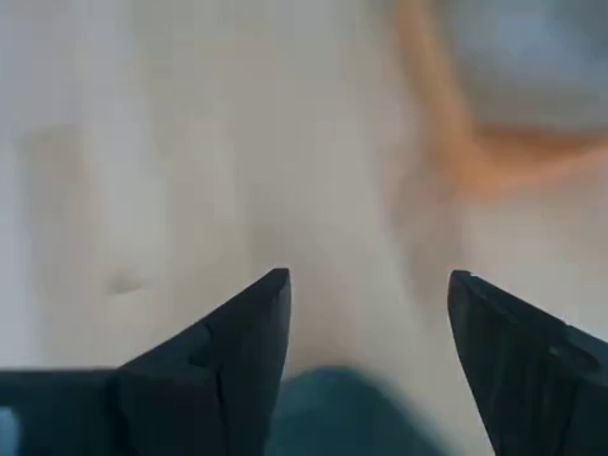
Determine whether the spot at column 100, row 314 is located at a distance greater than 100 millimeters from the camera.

Yes

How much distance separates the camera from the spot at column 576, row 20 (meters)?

0.205 meters

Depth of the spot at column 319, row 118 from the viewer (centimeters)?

28.5 centimeters

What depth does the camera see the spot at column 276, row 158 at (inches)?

11.0 inches

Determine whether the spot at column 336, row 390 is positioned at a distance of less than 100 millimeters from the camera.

No

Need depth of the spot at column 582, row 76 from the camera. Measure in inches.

8.7 inches

